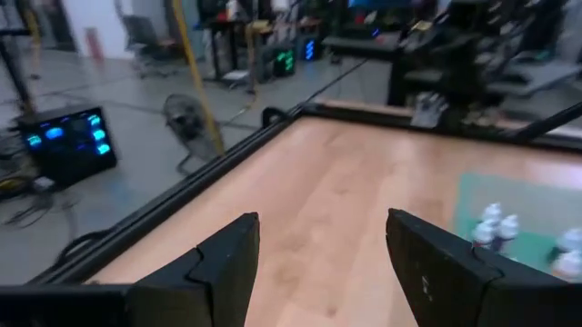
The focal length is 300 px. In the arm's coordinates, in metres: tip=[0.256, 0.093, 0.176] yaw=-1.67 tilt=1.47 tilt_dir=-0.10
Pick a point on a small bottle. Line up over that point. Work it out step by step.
Small bottle: pixel (566, 267)
Spot straight below the gripper: below the picture
Gap right in the picture ≈ 0.261 m
Gap up in the picture ≈ 0.128 m
Picture right, in the arm's axes = (cos(yaw), sin(yaw)) = (cos(-1.67), sin(-1.67)) = (-0.099, -0.995)
Picture up, in the arm's axes = (-sin(yaw), cos(yaw)) = (0.995, -0.099)
Move = gap right × picture right + gap up × picture up = 0.261 × (-0.099, -0.995) + 0.128 × (0.995, -0.099) = (0.102, -0.272) m
New position = tip + move = (0.256, 0.093) + (0.102, -0.272) = (0.358, -0.179) m
Distance to move = √(0.102² + (-0.272)²) = 0.290 m
Lined up before the move (within 0.02 m)? 0.290 ≥ 0.02, so no
